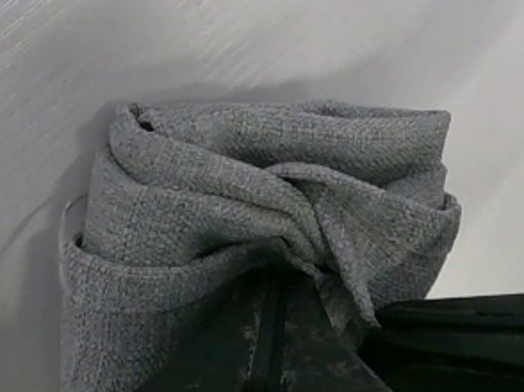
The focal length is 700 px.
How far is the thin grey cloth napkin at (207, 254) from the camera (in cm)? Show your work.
Physical size: about 7.2 cm
Endpoints: (61, 256), (447, 251)
Size in pixels = sqrt((447 - 61)^2 + (256 - 251)^2) = 386 px
Depth = focal length * physical size / size in pixels = 700 * 7.2 / 386 = 13.1 cm
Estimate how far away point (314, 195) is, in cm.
13.0
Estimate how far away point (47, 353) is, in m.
0.133
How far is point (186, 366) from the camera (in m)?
0.091
